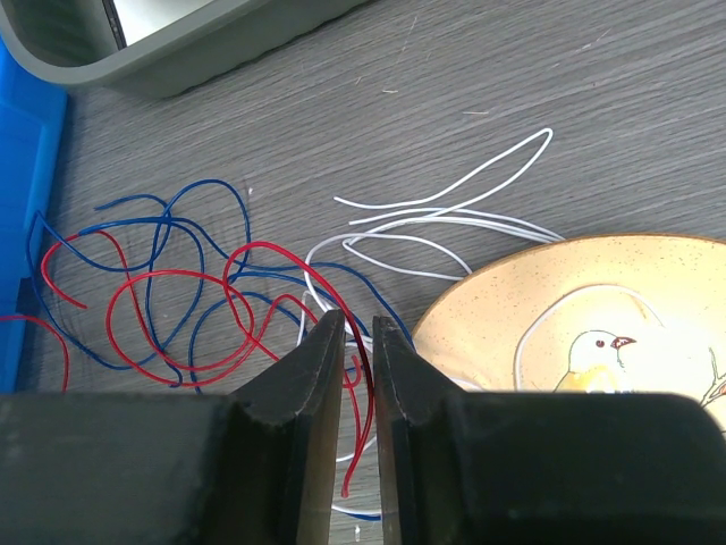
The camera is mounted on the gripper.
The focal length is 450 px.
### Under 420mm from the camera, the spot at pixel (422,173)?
yes

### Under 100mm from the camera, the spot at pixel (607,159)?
no

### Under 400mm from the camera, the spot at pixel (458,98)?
yes

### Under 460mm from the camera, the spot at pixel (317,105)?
yes

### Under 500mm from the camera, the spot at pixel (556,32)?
yes

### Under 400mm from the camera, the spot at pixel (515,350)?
yes

